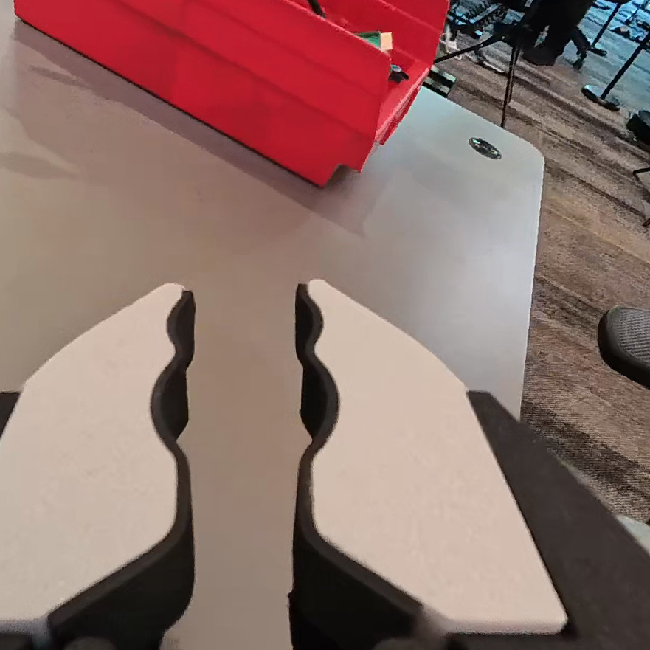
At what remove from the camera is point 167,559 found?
6.7 centimetres

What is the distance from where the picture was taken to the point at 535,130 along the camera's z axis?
2.975 meters

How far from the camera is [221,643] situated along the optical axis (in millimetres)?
196

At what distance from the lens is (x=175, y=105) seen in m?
0.420

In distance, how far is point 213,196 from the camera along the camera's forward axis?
36.9 cm

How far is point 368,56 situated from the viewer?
1.160ft

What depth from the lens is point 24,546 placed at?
0.065m

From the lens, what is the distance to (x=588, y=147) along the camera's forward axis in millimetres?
3100
